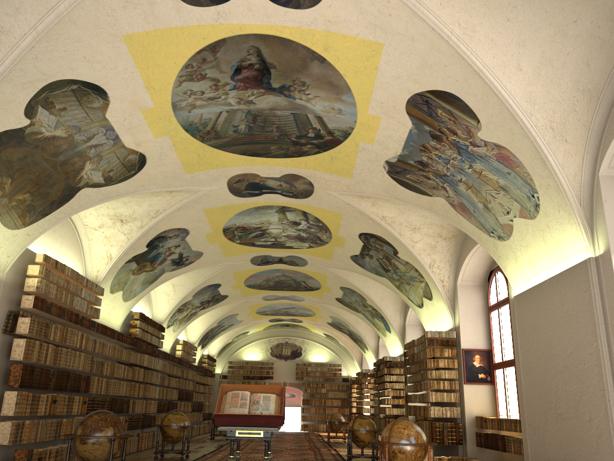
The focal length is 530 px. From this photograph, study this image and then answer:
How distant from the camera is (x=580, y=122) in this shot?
332 inches

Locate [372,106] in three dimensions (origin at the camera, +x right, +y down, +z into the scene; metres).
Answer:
(1.27, -2.62, 10.34)

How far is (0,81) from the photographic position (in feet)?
27.4

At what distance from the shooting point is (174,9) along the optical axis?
825cm

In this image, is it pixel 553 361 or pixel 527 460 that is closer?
pixel 553 361

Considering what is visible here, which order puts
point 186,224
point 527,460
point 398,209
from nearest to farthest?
point 527,460 → point 398,209 → point 186,224

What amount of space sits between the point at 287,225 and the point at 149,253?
4.64 m

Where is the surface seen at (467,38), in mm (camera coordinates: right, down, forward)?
(2387, -2999, 7884)

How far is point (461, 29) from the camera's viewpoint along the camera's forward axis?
7.80 m

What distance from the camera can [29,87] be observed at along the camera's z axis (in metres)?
8.76

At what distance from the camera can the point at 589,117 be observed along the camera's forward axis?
8407 millimetres

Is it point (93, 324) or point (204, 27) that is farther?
point (93, 324)

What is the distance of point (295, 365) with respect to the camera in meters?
40.3

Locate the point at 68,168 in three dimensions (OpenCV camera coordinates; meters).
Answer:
(-5.00, -1.52, 11.12)

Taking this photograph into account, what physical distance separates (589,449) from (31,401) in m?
11.0

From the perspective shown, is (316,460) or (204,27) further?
(316,460)

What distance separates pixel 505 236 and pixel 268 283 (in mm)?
16688

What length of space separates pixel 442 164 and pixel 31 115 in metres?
7.84

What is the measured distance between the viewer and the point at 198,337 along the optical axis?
3100cm

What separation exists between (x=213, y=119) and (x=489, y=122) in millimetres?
5674

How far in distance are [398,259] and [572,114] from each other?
9259 mm

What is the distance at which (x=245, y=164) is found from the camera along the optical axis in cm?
1362

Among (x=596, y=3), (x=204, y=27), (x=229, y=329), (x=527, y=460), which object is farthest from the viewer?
(x=229, y=329)
